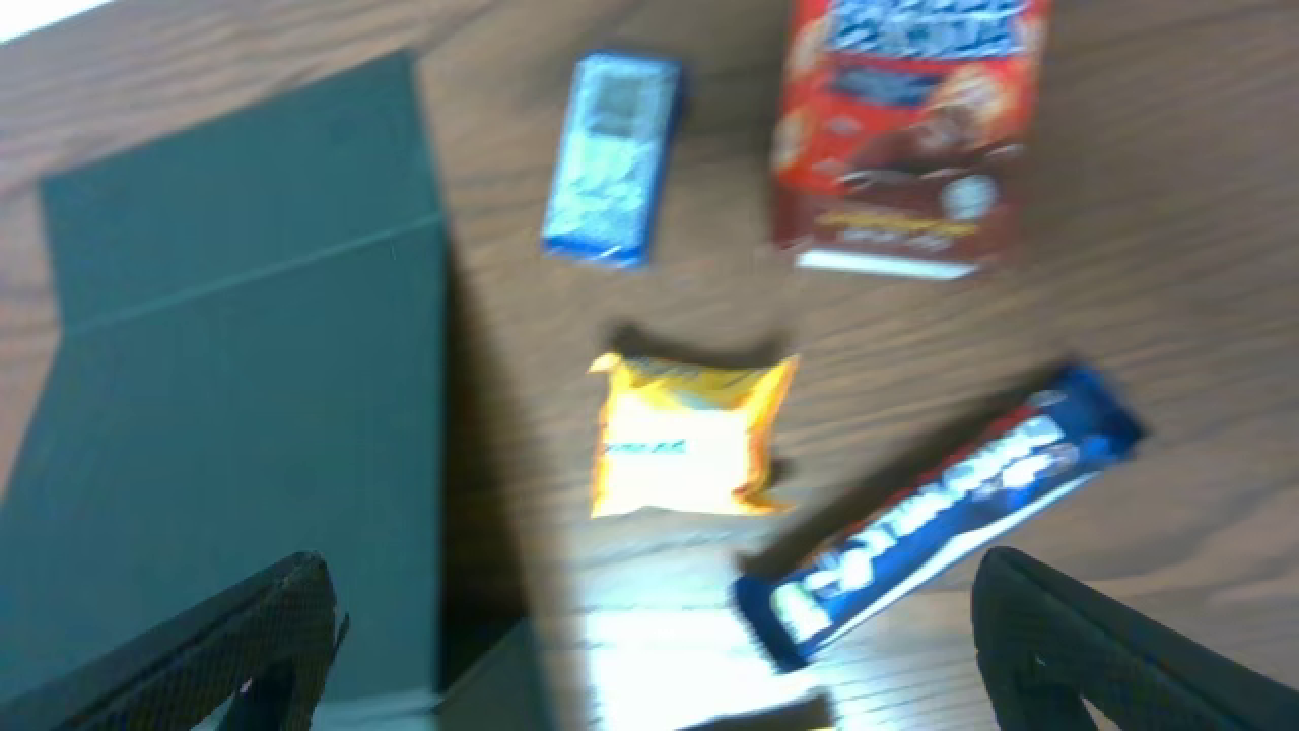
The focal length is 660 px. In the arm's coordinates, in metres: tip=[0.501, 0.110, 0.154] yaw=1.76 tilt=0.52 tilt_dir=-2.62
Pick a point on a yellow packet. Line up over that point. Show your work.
Yellow packet: pixel (687, 415)
Where the gripper would land: (715, 486)
Offset right in the picture ≈ -0.010 m
Offset up in the picture ≈ 0.024 m
Picture right, in the arm's axes = (cos(yaw), sin(yaw)) = (cos(1.76), sin(1.76)) = (-0.188, 0.982)
Picture up, in the arm's axes = (-sin(yaw), cos(yaw)) = (-0.982, -0.188)
Move = offset right · picture right + offset up · picture up = -0.010 · (-0.188, 0.982) + 0.024 · (-0.982, -0.188) = (-0.022, -0.014) m
New position = tip + move = (0.501, 0.110) + (-0.022, -0.014) = (0.479, 0.096) m
Length of the move = √((-0.022)² + (-0.014)²) = 0.026 m
Already lined up (within 0.02 m)? 0.026 ≥ 0.02, so no
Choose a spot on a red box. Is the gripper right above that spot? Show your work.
Red box: pixel (908, 70)
Where the gripper would land: (715, 486)
Offset right in the picture ≈ 0.062 m
Offset up in the picture ≈ 0.134 m
Picture right, in the arm's axes = (cos(yaw), sin(yaw)) = (cos(1.76), sin(1.76)) = (-0.188, 0.982)
Picture up, in the arm's axes = (-sin(yaw), cos(yaw)) = (-0.982, -0.188)
Move = offset right · picture right + offset up · picture up = 0.062 · (-0.188, 0.982) + 0.134 · (-0.982, -0.188) = (-0.143, 0.036) m
New position = tip + move = (0.501, 0.110) + (-0.143, 0.036) = (0.358, 0.146) m
Length of the move = √((-0.143)² + 0.036²) = 0.147 m
Lined up (within 0.02 m)? 0.147 ≥ 0.02, so no
